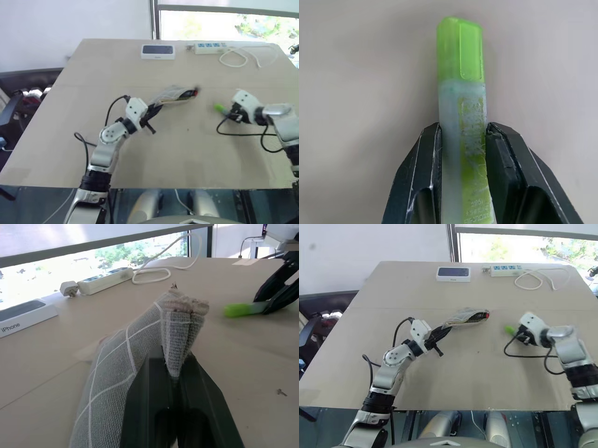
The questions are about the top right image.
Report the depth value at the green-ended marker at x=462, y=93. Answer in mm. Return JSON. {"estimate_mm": 88}
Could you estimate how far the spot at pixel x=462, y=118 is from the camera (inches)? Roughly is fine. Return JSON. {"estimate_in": 3}
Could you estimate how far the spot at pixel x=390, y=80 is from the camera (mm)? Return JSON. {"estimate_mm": 96}
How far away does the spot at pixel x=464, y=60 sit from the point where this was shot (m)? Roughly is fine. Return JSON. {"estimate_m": 0.09}
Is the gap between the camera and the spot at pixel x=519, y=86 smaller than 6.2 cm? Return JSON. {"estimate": false}
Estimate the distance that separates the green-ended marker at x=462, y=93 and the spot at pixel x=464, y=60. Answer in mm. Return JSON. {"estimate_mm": 16}
